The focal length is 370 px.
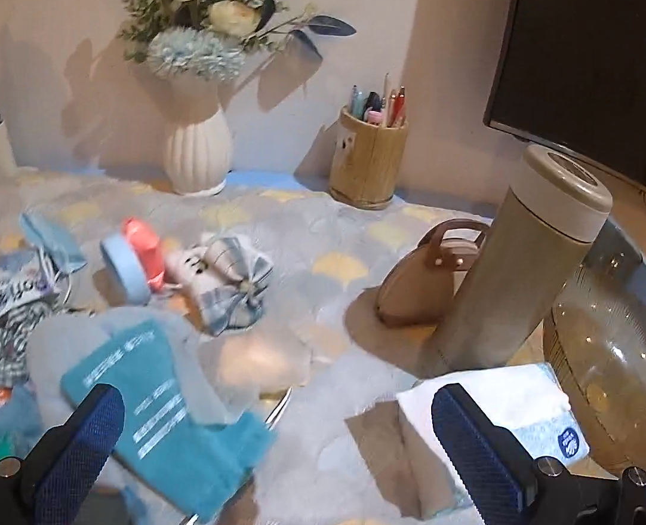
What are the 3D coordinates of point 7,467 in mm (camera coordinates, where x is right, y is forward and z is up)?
(-69, 49, -46)

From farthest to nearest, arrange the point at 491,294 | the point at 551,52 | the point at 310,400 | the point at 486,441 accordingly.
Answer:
1. the point at 551,52
2. the point at 310,400
3. the point at 491,294
4. the point at 486,441

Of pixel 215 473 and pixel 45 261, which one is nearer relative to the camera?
pixel 215 473

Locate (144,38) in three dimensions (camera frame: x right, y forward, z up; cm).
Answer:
(-20.6, 35.2, 28.0)

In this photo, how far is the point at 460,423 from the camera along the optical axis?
0.09 meters

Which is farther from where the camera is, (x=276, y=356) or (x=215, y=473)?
(x=276, y=356)

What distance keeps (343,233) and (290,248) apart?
0.07 m

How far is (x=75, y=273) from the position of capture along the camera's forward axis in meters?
0.31

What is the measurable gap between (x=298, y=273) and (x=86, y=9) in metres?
0.46

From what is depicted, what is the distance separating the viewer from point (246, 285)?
29.7 cm

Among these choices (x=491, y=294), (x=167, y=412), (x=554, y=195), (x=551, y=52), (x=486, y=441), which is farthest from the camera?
(x=551, y=52)

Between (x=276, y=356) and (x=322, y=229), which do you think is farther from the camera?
(x=322, y=229)

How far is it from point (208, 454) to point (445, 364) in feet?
0.61

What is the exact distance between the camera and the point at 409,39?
0.42 m

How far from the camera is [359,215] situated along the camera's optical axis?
452 mm

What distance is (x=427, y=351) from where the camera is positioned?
11.78 inches

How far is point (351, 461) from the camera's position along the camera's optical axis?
223 millimetres

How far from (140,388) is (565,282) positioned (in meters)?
0.28

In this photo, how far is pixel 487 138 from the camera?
51.2 centimetres

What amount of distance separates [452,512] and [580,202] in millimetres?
209

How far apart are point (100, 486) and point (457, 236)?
319mm

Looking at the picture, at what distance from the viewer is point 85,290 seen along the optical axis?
29.6cm

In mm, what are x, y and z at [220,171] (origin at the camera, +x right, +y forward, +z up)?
(-126, 437, 115)
